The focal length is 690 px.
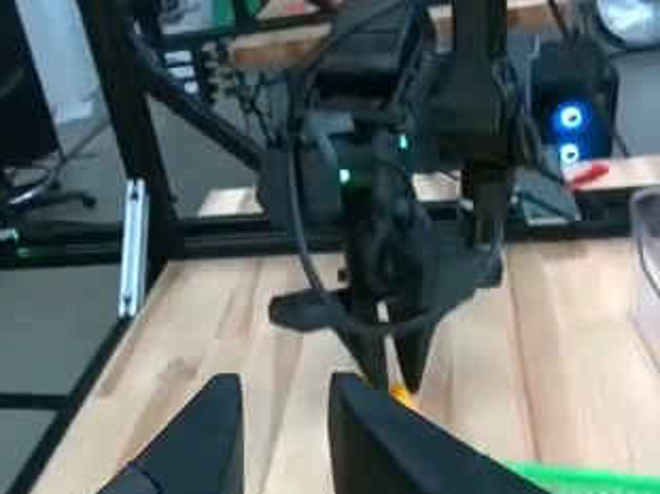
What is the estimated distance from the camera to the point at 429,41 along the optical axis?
508 mm

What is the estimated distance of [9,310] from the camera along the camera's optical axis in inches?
95.56

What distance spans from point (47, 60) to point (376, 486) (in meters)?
3.82

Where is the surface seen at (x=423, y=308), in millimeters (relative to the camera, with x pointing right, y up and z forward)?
(62, -43, 487)

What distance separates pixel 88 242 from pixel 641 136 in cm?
266.6

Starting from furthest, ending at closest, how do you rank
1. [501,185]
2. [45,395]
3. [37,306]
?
[37,306] → [45,395] → [501,185]

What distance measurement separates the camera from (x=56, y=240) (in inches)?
33.35

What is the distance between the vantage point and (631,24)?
144.52 inches

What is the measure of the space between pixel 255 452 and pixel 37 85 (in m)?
3.40

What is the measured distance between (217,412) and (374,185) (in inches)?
15.09

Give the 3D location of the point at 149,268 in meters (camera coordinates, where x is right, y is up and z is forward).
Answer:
(-0.210, -0.024, 0.783)

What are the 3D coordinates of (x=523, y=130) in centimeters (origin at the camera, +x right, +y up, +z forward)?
(17.5, 10.7, 67.8)

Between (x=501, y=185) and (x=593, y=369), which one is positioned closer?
(x=593, y=369)

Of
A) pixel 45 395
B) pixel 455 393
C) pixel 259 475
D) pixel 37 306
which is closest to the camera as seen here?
pixel 259 475

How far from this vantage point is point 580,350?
58.1cm

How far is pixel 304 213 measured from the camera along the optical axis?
44.5cm

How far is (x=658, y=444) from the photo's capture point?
489 mm

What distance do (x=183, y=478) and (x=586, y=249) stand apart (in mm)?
697

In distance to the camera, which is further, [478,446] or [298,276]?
[298,276]

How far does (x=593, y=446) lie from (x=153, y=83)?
1.692ft

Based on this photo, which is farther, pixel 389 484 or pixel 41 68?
pixel 41 68

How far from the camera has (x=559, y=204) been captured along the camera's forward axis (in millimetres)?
732

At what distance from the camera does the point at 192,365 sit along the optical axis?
0.62 meters
